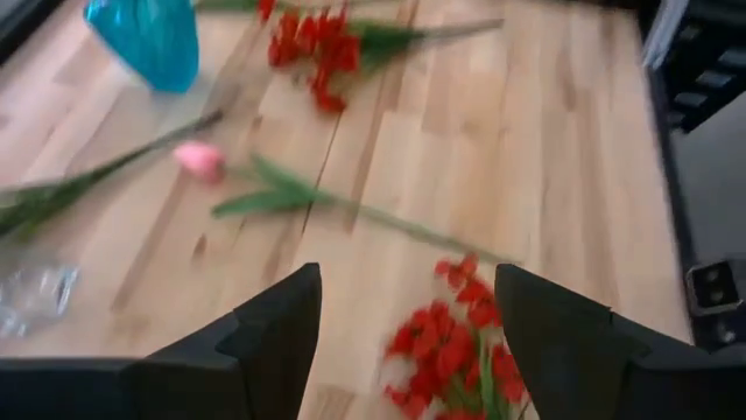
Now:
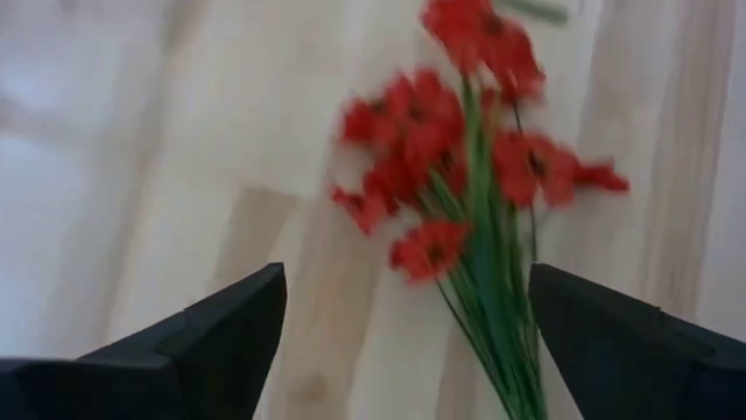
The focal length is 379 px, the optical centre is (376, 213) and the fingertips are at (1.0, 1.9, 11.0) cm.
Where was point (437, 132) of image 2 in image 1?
[457, 353]
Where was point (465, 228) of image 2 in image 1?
[480, 416]
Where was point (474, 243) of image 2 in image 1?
out of view
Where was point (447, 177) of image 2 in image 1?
[464, 381]
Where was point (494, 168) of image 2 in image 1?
[494, 377]
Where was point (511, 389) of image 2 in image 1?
out of view
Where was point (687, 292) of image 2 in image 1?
out of view
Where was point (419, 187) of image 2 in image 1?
[443, 386]
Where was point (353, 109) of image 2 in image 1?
[398, 332]
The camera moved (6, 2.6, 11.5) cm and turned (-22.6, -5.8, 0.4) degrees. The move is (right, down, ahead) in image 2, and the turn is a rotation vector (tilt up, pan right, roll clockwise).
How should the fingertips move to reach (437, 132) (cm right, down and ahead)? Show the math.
Match in image 1: (457, 353)
Lens distortion: small
With the camera's turn undone = (457, 353) rotated by (22.6, 5.8, -0.4) degrees = (493, 198)
Parallax in y = 198 - 132 = 66 px
Pixels from centre = 198 - 213 = -15 px
Depth = (focal length · move down - pixels from centre · move ahead) / parallax = (379 · 2.6 - (-15) · 11.5) / 66 = (985.4 - (-172.5)) / 66 = 1157.9 / 66 = 17.5 cm
Right of the camera = (x - centre x) · depth / focal length = (437 - 376) · 17.5 / 379 = 2.8 cm
Down from the camera = (y - centre y) · depth / focal length = (132 - 213) · 17.5 / 379 = -3.7 cm
Offset = (right, down, depth) - fingertips = (2.8, -3.7, 17.5) - (1.0, 1.9, 11.0) = (1.8, -5.6, 6.5) cm
Is that point where the fingertips would close? no
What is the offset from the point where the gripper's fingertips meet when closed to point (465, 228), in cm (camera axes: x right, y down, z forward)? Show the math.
Match in image 1: (480, 416)
Lens distortion: small
With the camera's turn undone = (480, 416) rotated by (22.6, 5.8, -0.4) degrees = (509, 252)
Parallax in x = 509 - 465 = 44 px
Pixels from centre = 509 - 376 = 133 px
Depth = (focal length · move right - pixels from centre · move ahead) / parallax = (379 · 6 - 133 · 11.5) / 44 = (2274 - 1529.5) / 44 = 744.5 / 44 = 16.9 cm
Right of the camera = (x - centre x) · depth / focal length = (465 - 376) · 16.9 / 379 = 4.0 cm
Down from the camera = (y - centre y) · depth / focal length = (228 - 213) · 16.9 / 379 = 0.7 cm
Offset = (right, down, depth) - fingertips = (4.0, 0.7, 16.9) - (1.0, 1.9, 11.0) = (3.0, -1.2, 5.9) cm
Is that point where the fingertips would close? no
